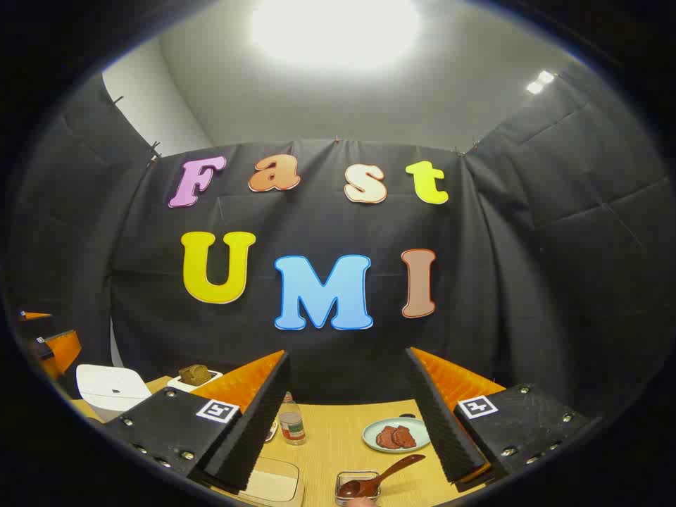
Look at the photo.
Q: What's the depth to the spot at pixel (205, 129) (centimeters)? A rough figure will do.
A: approximately 200 cm
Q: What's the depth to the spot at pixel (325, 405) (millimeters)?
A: approximately 665 mm
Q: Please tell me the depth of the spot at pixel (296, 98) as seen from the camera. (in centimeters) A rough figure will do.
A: approximately 160 cm
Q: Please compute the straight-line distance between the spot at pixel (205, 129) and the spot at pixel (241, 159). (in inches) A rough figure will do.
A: approximately 76 in
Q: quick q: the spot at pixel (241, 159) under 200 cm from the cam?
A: yep
